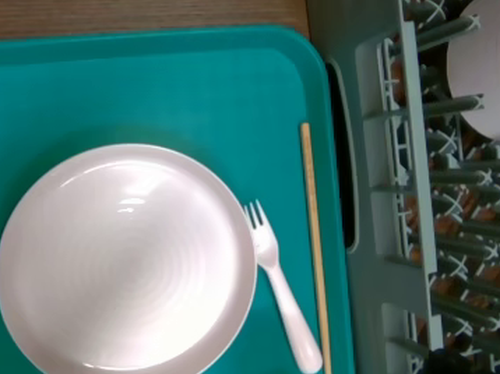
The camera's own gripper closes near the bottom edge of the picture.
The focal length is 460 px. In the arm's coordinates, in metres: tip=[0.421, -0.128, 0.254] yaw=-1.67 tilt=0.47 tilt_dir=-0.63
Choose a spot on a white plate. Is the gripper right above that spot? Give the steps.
White plate: pixel (129, 268)
Where the gripper would land: (121, 231)
Error right in the picture ≈ 0.006 m
Error up in the picture ≈ -0.029 m
Picture right, in the arm's axes = (cos(yaw), sin(yaw)) = (cos(-1.67), sin(-1.67)) = (-0.099, -0.995)
Picture up, in the arm's axes = (-sin(yaw), cos(yaw)) = (0.995, -0.099)
Move = error right × picture right + error up × picture up = 0.006 × (-0.099, -0.995) + (-0.029) × (0.995, -0.099) = (-0.029, -0.003) m
Goal = tip + move = (0.421, -0.128) + (-0.029, -0.003) = (0.392, -0.131) m
Length of the move = √((-0.029)² + (-0.003)²) = 0.029 m
Lined up (within 0.02 m)? 0.029 ≥ 0.02, so no
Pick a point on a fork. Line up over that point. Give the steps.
Fork: pixel (309, 359)
Where the gripper would land: (121, 231)
Error right in the picture ≈ 0.154 m
Error up in the picture ≈ -0.110 m
Picture right, in the arm's axes = (cos(yaw), sin(yaw)) = (cos(-1.67), sin(-1.67)) = (-0.099, -0.995)
Picture up, in the arm's axes = (-sin(yaw), cos(yaw)) = (0.995, -0.099)
Move = error right × picture right + error up × picture up = 0.154 × (-0.099, -0.995) + (-0.110) × (0.995, -0.099) = (-0.125, -0.142) m
Goal = tip + move = (0.421, -0.128) + (-0.125, -0.142) = (0.296, -0.270) m
Length of the move = √((-0.125)² + (-0.142)²) = 0.189 m
Lined up already (within 0.02 m)? 0.189 ≥ 0.02, so no
